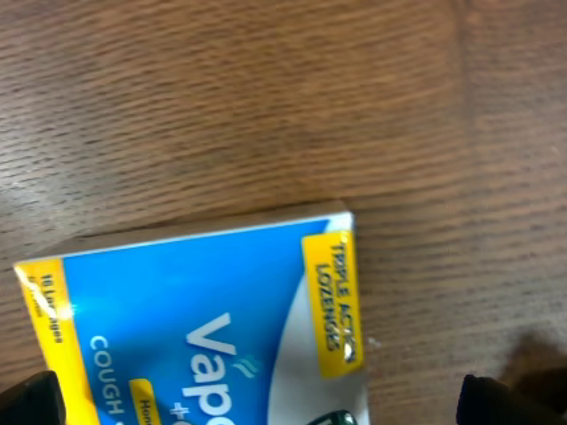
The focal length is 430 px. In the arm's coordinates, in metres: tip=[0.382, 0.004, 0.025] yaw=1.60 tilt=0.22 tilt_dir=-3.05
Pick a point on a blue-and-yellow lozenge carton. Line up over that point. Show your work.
Blue-and-yellow lozenge carton: pixel (198, 317)
Going straight down, the gripper lands at: (271, 379)
Error right in the image ≈ -0.018 m
Error up in the image ≈ 0.015 m
Image right, in the arm's axes = (cos(yaw), sin(yaw)) = (cos(1.60), sin(1.60)) = (-0.029, 1.000)
Image up, in the arm's axes = (-sin(yaw), cos(yaw)) = (-1.000, -0.029)
Move = error right × image right + error up × image up = -0.018 × (-0.029, 1.000) + 0.015 × (-1.000, -0.029) = (-0.014, -0.018) m
New position = tip + move = (0.382, 0.004) + (-0.014, -0.018) = (0.368, -0.014) m
Distance to move = √((-0.014)² + (-0.018)²) = 0.023 m
Lined up before moving (within 0.02 m)? 0.023 ≥ 0.02, so no
